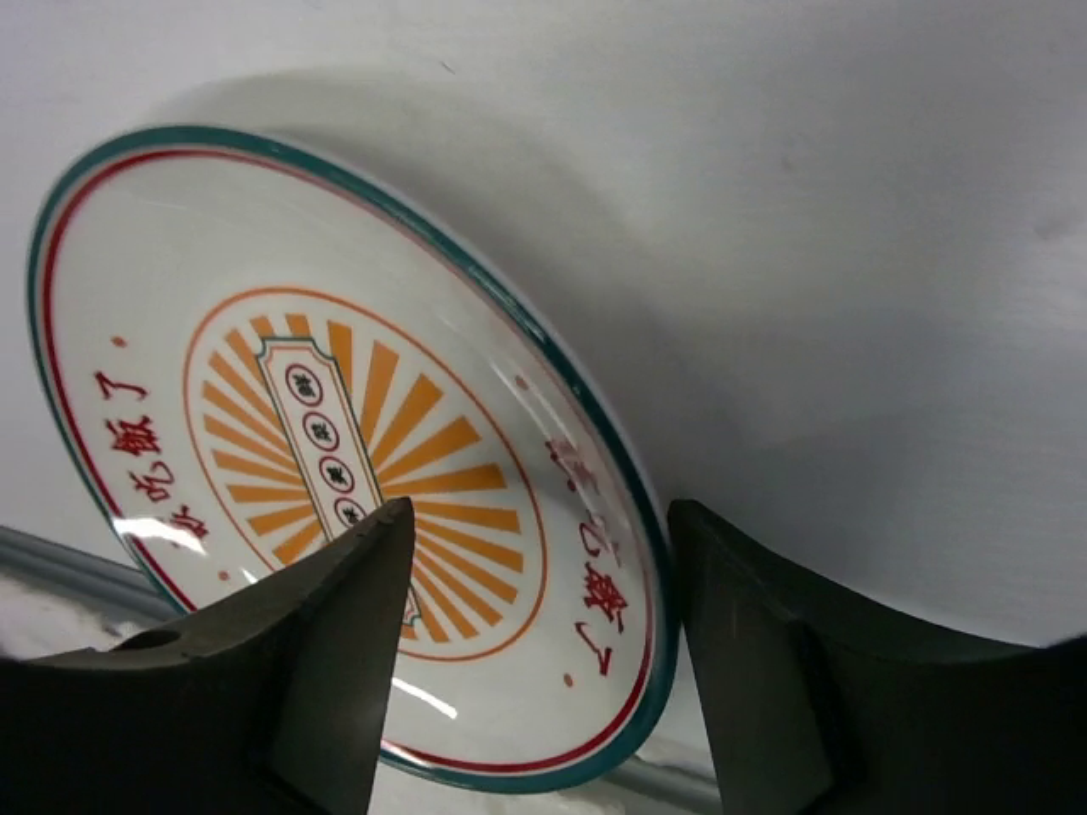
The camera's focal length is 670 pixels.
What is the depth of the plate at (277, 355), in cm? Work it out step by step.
Actual size: about 18.6 cm
Opposite edges: (40, 214), (669, 685)
Size in the image = sqrt((669 - 40)^2 + (685 - 214)^2) = 786 px
Distance = focal length * actual size / size in the image = 670 * 18.6 / 786 = 15.9 cm
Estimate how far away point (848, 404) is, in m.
0.118
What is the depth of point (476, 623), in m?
0.185
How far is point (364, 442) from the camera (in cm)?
16.8
